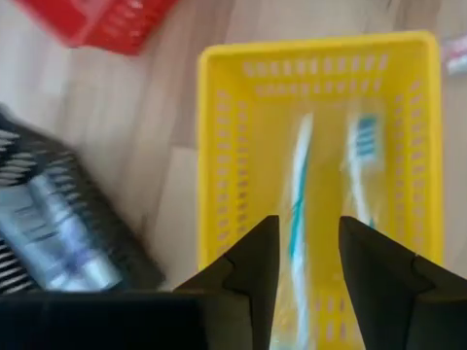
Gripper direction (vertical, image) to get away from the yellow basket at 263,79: down.
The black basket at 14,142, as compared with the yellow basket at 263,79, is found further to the left in the image.
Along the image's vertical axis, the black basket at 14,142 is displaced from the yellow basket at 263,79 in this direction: down.
